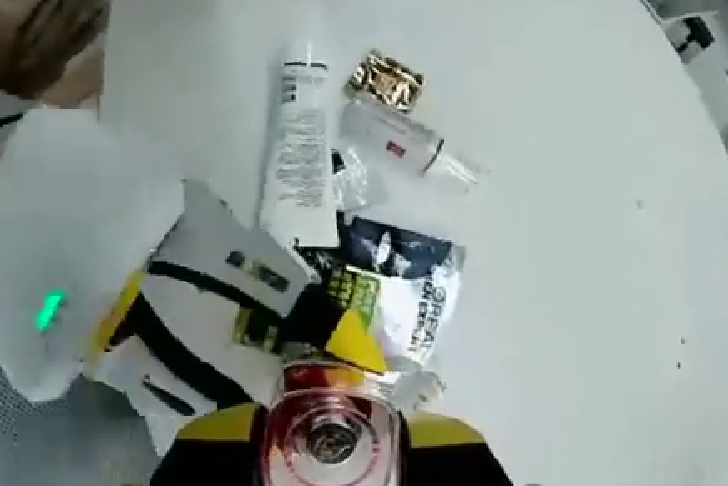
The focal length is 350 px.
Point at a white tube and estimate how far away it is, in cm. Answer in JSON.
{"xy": [303, 156], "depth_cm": 25.7}
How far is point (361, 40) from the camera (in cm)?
31.1
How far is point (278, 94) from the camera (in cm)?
29.1
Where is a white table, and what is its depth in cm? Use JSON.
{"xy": [605, 191], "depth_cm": 30.8}
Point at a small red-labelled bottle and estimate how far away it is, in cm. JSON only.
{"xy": [406, 142], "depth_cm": 26.5}
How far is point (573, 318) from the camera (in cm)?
27.7
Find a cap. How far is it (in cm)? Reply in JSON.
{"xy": [328, 440], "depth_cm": 9.4}
